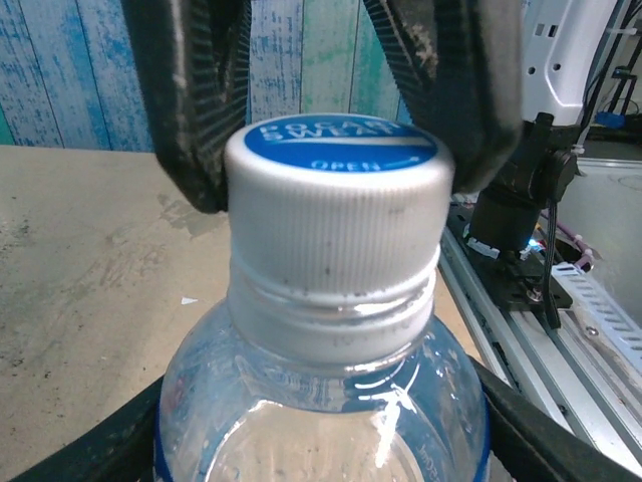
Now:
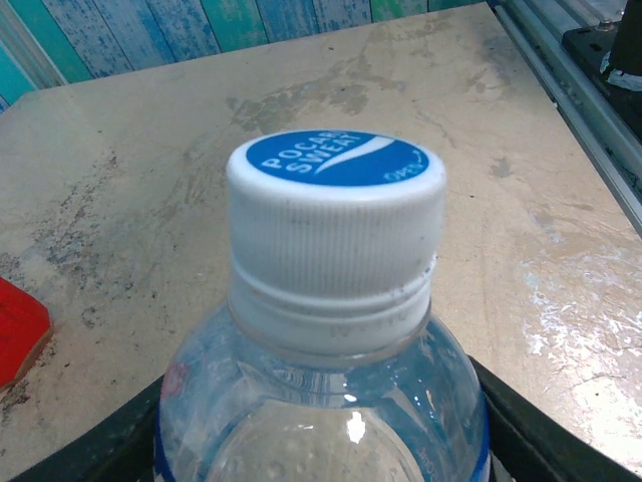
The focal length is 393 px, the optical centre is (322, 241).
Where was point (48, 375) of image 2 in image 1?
out of view
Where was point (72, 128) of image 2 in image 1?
out of view
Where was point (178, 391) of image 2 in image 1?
on the gripper
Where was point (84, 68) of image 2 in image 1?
[8, 132]
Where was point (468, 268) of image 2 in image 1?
hidden
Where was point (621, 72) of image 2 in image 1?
[476, 240]
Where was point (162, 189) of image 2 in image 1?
[76, 267]
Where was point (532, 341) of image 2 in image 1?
hidden
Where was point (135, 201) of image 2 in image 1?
[43, 274]
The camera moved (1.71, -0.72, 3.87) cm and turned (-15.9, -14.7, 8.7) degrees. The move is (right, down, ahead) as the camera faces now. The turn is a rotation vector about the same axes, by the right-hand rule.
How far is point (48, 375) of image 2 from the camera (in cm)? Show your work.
Match in image 1: out of view, so can't triangulate
Depth ≈ 24.5 cm
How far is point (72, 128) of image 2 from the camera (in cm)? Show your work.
Match in image 1: out of view, so can't triangulate
Depth ≈ 49.8 cm
